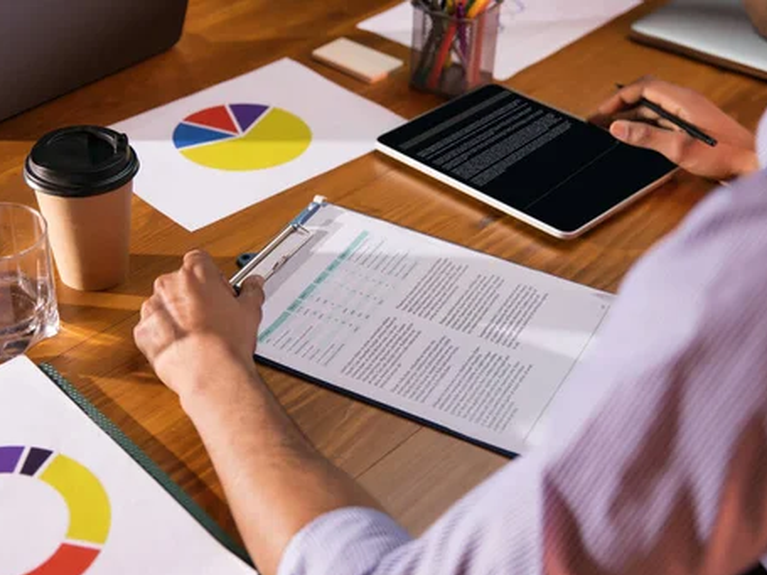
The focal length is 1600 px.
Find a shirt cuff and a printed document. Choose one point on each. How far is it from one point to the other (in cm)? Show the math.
Shirt cuff: pixel (327, 574), depth ≈ 96.4 cm
Printed document: pixel (429, 326), depth ≈ 118.3 cm
Gap across the image ≈ 16.8 cm
Depth gap = 118.3 - 96.4 = 21.9 cm
Distance = √(gap across the image² + depth gap²) = √(16.8² + 21.9²) = 27.6 cm
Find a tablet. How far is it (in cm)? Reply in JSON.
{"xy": [528, 159], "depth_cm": 136.2}
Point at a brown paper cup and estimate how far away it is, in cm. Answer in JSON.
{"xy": [85, 201], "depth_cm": 116.6}
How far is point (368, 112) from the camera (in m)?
1.459
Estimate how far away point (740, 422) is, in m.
0.852
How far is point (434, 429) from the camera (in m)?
1.112
